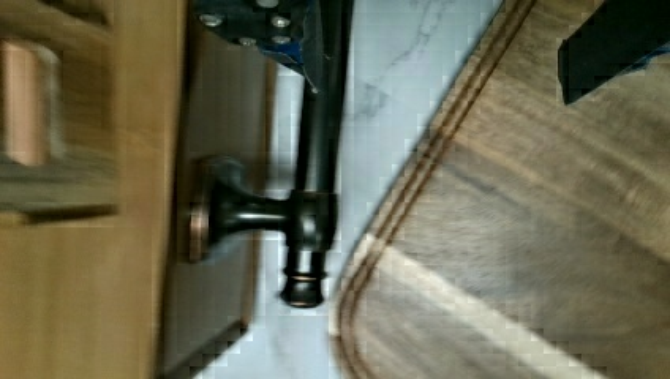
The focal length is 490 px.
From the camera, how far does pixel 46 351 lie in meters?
0.205

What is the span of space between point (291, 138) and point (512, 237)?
0.147 m

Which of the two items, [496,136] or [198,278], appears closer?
[198,278]

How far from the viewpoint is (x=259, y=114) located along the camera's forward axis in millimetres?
293

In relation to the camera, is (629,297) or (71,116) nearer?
(71,116)

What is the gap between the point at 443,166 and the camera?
0.936 ft

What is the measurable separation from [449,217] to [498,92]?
0.077 m

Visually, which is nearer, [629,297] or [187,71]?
[187,71]

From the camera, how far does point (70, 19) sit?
0.172 metres

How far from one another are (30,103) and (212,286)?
5.00 inches

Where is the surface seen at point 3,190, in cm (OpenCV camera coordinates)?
(-9.9, 0.2, 14.3)

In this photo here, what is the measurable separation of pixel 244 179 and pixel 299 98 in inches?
2.73

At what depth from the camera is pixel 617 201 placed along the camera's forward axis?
27.1cm

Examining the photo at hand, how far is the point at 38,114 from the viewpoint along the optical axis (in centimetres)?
15.8

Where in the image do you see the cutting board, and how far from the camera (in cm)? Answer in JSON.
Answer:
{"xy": [522, 236], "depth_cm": 27.9}

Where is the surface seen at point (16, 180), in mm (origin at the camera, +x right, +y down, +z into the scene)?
(-99, -1, 148)

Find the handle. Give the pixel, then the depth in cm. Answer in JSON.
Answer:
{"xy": [316, 150], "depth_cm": 22.8}

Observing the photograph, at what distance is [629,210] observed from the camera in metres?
0.270

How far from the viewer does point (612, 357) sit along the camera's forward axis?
0.896 feet
